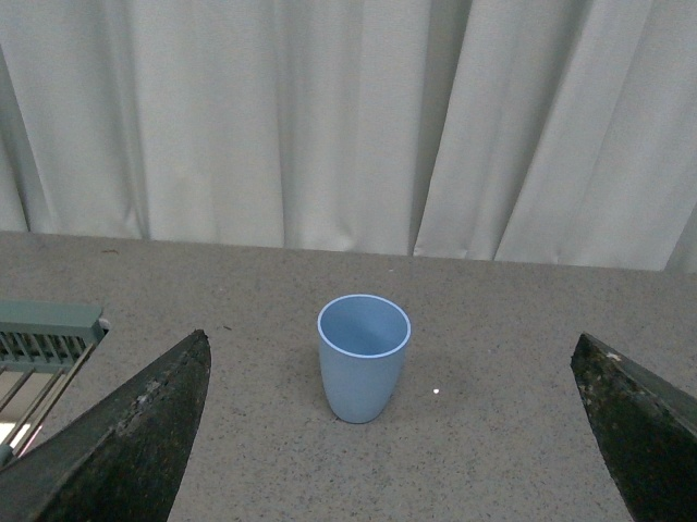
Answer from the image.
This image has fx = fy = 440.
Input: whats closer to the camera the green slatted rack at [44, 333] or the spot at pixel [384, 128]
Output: the green slatted rack at [44, 333]
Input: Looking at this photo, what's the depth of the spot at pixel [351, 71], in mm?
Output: 527 mm
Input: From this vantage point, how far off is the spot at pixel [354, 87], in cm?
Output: 53.8 cm
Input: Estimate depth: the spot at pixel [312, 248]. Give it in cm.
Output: 67.1 cm
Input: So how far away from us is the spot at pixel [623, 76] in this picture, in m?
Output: 0.508 m
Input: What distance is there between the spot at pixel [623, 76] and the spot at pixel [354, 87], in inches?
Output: 12.5 in
